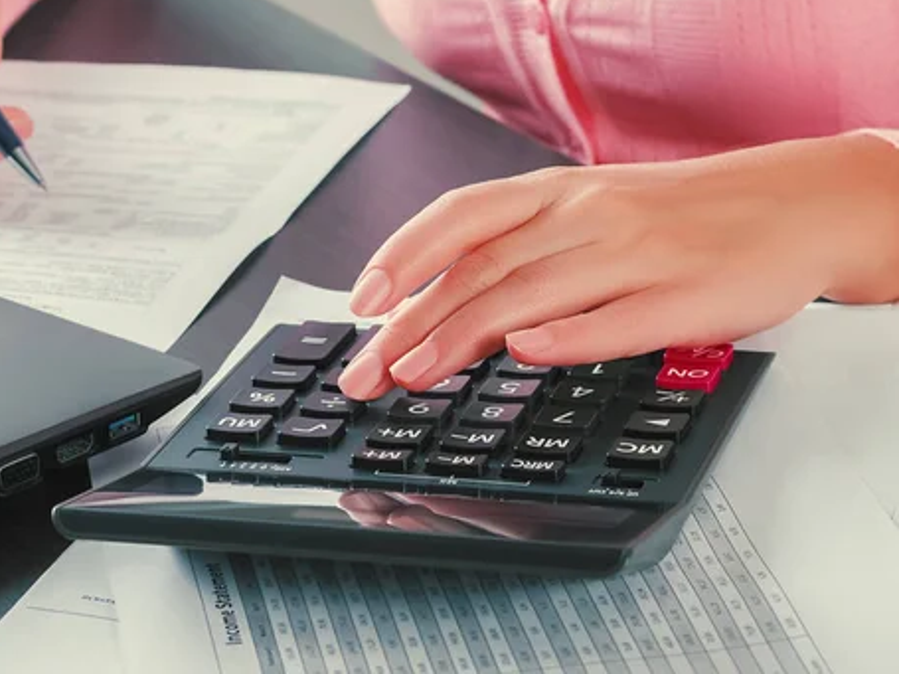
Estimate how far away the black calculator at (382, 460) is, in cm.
57.3
